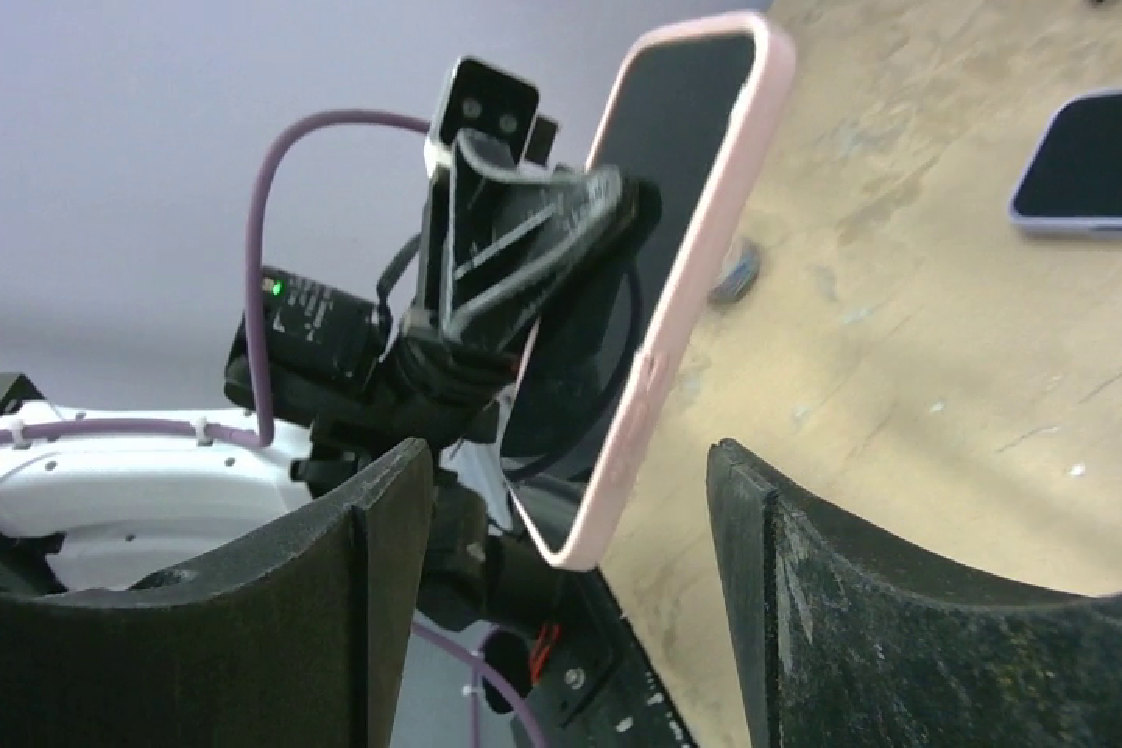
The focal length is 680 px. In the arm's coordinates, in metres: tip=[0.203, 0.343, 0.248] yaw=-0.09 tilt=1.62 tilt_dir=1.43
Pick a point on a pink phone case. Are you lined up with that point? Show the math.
Pink phone case: pixel (764, 94)
Going straight down, the gripper lands at: (1058, 684)
Gap right in the image ≈ 0.069 m (as if seen from straight overhead; perspective puts the point's pixel left of the landing spot)
Gap up in the image ≈ 0.061 m
Image right, in the arm's axes = (cos(yaw), sin(yaw)) = (cos(-0.09), sin(-0.09)) = (0.996, -0.090)
Image up, in the arm's axes = (-sin(yaw), cos(yaw)) = (0.090, 0.996)
Move = gap right × image right + gap up × image up = 0.069 × (0.996, -0.090) + 0.061 × (0.090, 0.996) = (0.074, 0.055) m
Target = tip + move = (0.203, 0.343) + (0.074, 0.055) = (0.277, 0.398) m
Length of the move = √(0.074² + 0.055²) = 0.092 m
Lined up (within 0.02 m)? 0.092 ≥ 0.02, so no
